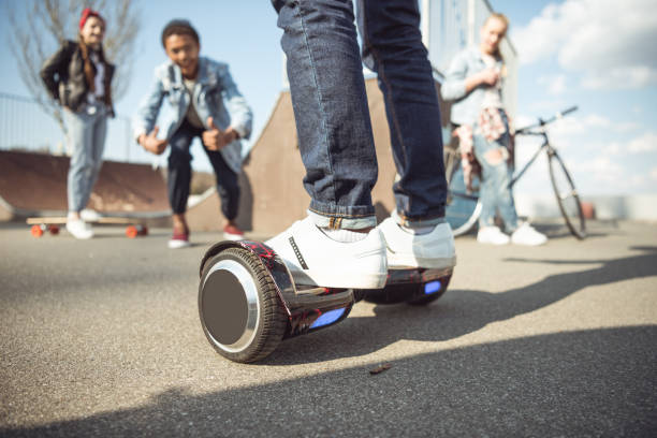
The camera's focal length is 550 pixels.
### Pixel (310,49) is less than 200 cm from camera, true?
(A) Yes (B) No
(A)

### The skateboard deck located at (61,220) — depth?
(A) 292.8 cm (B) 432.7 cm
(B)

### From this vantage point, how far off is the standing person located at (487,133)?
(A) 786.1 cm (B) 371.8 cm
(B)

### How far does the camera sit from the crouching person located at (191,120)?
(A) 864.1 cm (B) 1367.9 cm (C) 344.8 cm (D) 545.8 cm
(C)

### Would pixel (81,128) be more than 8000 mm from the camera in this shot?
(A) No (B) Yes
(A)

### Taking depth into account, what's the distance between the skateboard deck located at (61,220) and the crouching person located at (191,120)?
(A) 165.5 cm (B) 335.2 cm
(A)

